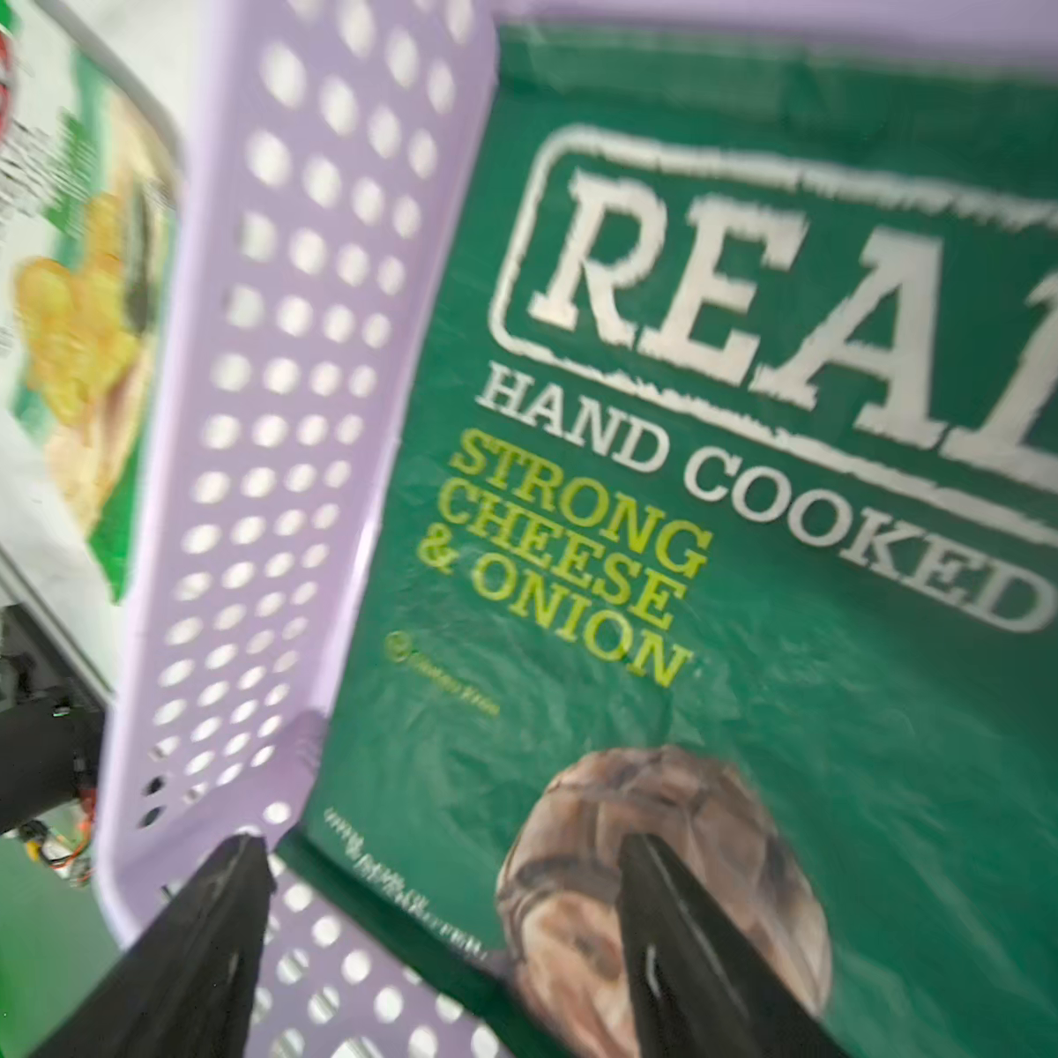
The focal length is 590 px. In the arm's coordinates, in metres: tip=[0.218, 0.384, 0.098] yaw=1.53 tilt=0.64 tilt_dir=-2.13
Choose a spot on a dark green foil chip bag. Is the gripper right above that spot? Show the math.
Dark green foil chip bag: pixel (809, 596)
Spot straight below the gripper: (587, 706)
Offset right in the image ≈ 0.045 m
Offset up in the image ≈ 0.032 m
Image right, in the arm's axes = (cos(yaw), sin(yaw)) = (cos(1.53), sin(1.53)) = (0.041, 0.999)
Image up, in the arm's axes = (-sin(yaw), cos(yaw)) = (-0.999, 0.041)
Move = offset right * image right + offset up * image up = 0.045 * (0.041, 0.999) + 0.032 * (-0.999, 0.041) = (-0.030, 0.046) m
Goal = tip + move = (0.218, 0.384) + (-0.030, 0.046) = (0.188, 0.430) m
Distance to move = sqrt((-0.030)^2 + 0.046^2) = 0.055 m
Lined up (within 0.02 m)? 0.055 >= 0.02, so no
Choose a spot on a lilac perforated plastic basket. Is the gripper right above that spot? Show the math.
Lilac perforated plastic basket: pixel (277, 367)
Spot straight below the gripper: (587, 706)
Offset right in the image ≈ -0.075 m
Offset up in the image ≈ 0.079 m
Image right, in the arm's axes = (cos(yaw), sin(yaw)) = (cos(1.53), sin(1.53)) = (0.041, 0.999)
Image up, in the arm's axes = (-sin(yaw), cos(yaw)) = (-0.999, 0.041)
Move = offset right * image right + offset up * image up = -0.075 * (0.041, 0.999) + 0.079 * (-0.999, 0.041) = (-0.082, -0.072) m
Goal = tip + move = (0.218, 0.384) + (-0.082, -0.072) = (0.136, 0.312) m
Distance to move = sqrt((-0.082)^2 + (-0.072)^2) = 0.109 m
Lined up (within 0.02 m)? 0.109 >= 0.02, so no
